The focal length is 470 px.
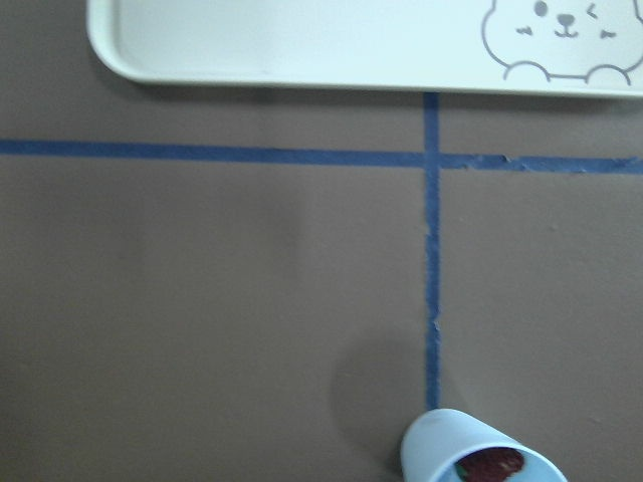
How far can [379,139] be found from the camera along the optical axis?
0.988 ft

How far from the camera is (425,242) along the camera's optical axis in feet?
0.986

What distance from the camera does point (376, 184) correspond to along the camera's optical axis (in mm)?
300

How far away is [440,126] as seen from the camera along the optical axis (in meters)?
0.302

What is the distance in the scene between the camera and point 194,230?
11.69 inches

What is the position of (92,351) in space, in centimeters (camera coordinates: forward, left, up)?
(29.4, 14.4, -6.8)

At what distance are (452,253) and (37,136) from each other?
10.82 inches

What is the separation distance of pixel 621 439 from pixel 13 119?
0.441 m

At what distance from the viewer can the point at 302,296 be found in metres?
0.298

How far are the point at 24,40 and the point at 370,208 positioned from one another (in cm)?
24.5

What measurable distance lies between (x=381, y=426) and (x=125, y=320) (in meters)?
0.175

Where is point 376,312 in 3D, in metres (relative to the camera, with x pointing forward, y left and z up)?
(0.299, -0.035, -0.044)

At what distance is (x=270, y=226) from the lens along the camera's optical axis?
11.74 inches

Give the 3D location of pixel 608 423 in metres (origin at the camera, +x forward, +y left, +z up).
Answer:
(0.301, -0.186, -0.117)

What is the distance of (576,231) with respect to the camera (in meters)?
0.304

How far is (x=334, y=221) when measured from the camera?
11.79 inches

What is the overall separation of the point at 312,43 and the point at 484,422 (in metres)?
0.267

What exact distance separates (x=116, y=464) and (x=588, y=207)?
0.344 metres
